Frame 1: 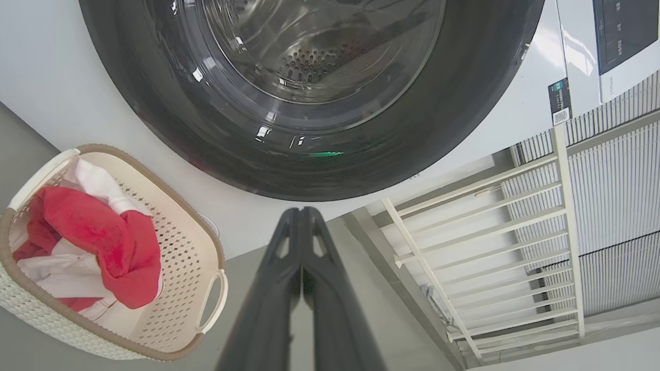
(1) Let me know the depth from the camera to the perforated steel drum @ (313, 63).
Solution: 41.8 centimeters
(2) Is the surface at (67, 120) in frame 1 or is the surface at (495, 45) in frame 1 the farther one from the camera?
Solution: the surface at (67, 120) in frame 1
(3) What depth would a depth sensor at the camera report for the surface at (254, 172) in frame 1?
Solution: 44.3 centimeters
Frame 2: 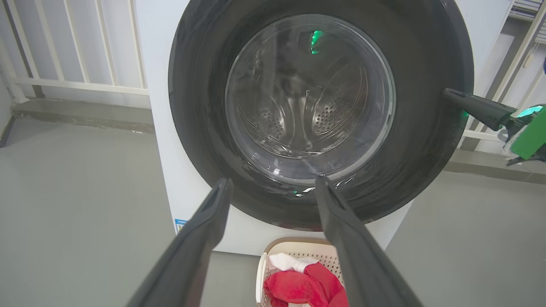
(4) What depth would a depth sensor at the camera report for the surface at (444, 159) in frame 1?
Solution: 47.9 centimeters
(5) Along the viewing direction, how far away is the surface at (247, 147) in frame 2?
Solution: 45.7 centimeters
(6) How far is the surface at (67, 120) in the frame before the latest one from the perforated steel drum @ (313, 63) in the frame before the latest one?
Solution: 37.0 centimeters
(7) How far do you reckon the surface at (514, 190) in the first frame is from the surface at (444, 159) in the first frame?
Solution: 144.4 centimeters
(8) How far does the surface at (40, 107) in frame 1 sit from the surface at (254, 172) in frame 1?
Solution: 32.8 centimeters
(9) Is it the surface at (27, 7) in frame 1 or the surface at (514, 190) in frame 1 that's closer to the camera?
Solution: the surface at (27, 7) in frame 1
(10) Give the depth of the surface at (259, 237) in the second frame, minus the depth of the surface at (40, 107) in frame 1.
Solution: 15.9 centimeters
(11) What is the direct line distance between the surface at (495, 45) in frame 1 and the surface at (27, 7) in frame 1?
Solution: 54.3 centimeters
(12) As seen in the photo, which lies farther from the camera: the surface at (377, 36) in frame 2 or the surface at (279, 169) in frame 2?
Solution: the surface at (279, 169) in frame 2
